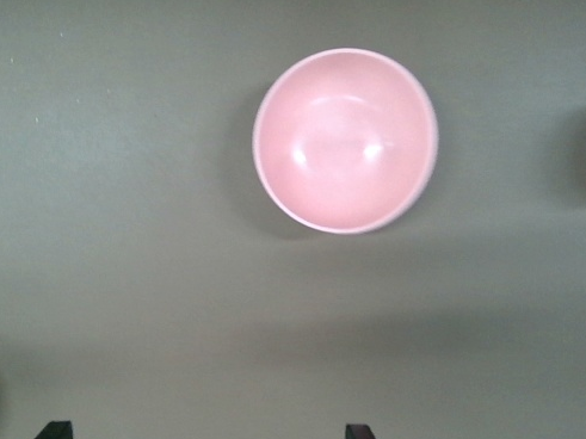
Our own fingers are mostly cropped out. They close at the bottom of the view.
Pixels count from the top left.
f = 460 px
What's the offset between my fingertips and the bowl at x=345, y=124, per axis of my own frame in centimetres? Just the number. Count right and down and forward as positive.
+9.7, -15.1, +23.7

